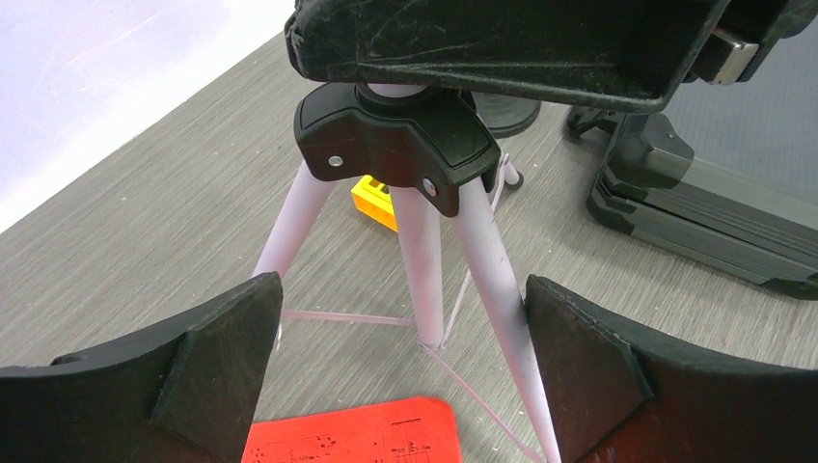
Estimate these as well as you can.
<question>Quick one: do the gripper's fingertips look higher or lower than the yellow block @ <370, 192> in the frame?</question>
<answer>In the frame, the gripper's fingertips appear lower than the yellow block @ <370, 192>.</answer>
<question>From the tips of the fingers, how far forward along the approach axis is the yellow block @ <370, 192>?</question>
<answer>Estimated 20.6 cm.</answer>
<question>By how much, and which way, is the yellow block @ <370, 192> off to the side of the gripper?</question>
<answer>About 3.3 cm left, I think.</answer>
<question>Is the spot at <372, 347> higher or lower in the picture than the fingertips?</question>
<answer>In the picture, the spot at <372, 347> appears lower than the fingertips.</answer>
